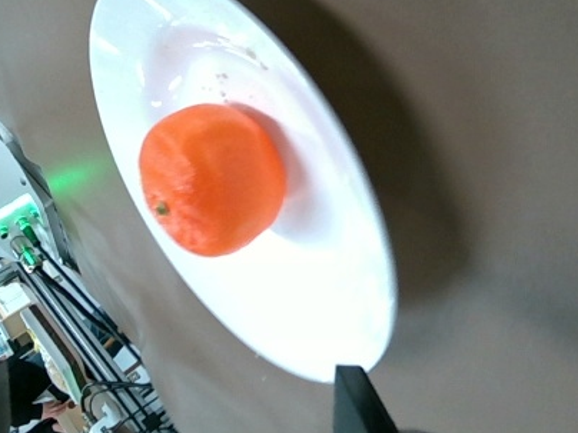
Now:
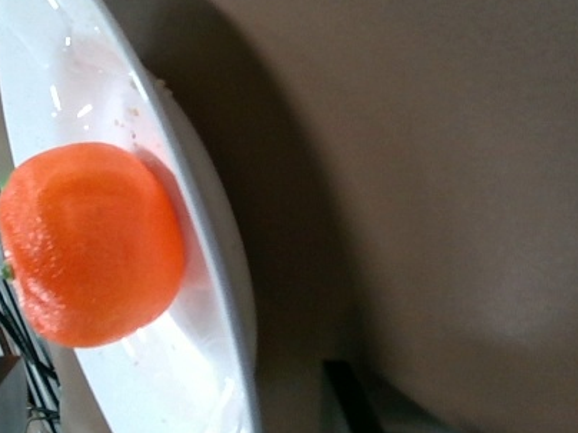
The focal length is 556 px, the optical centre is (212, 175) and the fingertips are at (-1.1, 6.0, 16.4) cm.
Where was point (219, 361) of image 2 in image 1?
[330, 238]
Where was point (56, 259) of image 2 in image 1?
[205, 188]
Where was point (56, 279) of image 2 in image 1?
[206, 202]
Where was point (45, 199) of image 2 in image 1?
[188, 147]
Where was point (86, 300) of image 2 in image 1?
[229, 214]
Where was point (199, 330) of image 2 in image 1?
[301, 229]
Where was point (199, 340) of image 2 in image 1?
[303, 234]
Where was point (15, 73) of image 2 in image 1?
[104, 65]
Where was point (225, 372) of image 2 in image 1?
[341, 240]
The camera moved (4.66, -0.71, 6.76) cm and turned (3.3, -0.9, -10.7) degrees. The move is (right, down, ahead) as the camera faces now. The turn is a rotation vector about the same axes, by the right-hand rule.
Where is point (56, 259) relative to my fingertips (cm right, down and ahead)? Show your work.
Same point in image 1: (205, 188)
Lens distortion: small
Without the rotation = (205, 188) rotated by (-3.3, 0.9, 10.7) degrees = (208, 219)
Shift in x = 208 − 56 = 152 px
Pixels from centre = 208 − 212 = -4 px
Depth = (focal length × move right − pixels from centre × move ahead) ÷ shift = (556 × 4.66 − (-4) × 6.76) ÷ 152 = (2590.96 − (-27.04)) ÷ 152 = 2618 ÷ 152 = 17.2 cm
Right of the camera = (x − centre x) × depth ÷ focal length = (56 − 212) × 17.2 ÷ 556 = -4.8 cm
Down from the camera = (y − centre y) × depth ÷ focal length = (259 − 175) × 17.2 ÷ 556 = 2.6 cm
Offset = (right, down, depth) − fingertips = (-4.8, 2.6, 17.2) − (-1.1, 6.0, 16.4) = (-3.7, -3.4, 0.8) cm
If I closed now, would that point be between the fingertips? no
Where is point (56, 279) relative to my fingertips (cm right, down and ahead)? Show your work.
Same point in image 1: (206, 202)
Lens distortion: small
Without the rotation = (206, 202) rotated by (-3.3, 0.9, 10.7) degrees = (207, 233)
Shift in x = 207 − 56 = 151 px
Pixels from centre = 207 − 212 = -5 px
Depth = (focal length × move right − pixels from centre × move ahead) ÷ shift = (556 × 4.66 − (-5) × 6.76) ÷ 151 = (2590.96 − (-33.8)) ÷ 151 = 2624.76 ÷ 151 = 17.4 cm
Right of the camera = (x − centre x) × depth ÷ focal length = (56 − 212) × 17.4 ÷ 556 = -4.9 cm
Down from the camera = (y − centre y) × depth ÷ focal length = (279 − 175) × 17.4 ÷ 556 = 3.3 cm
Offset = (right, down, depth) − fingertips = (-4.9, 3.3, 17.4) − (-1.1, 6.0, 16.4) = (-3.8, -2.7, 1.0) cm
If I closed now, would that point be between the fingertips? no
